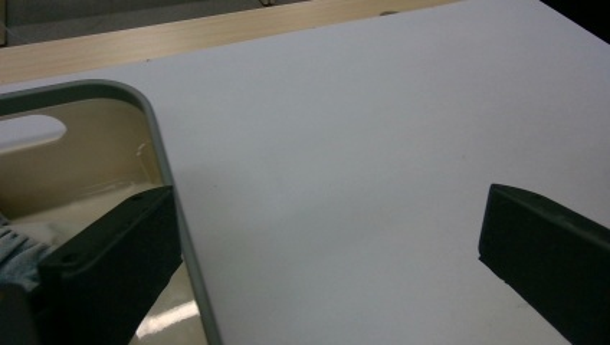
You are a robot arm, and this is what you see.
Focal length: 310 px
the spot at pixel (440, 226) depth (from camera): 25.5cm
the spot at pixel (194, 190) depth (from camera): 24.5cm
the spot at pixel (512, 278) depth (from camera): 7.5cm
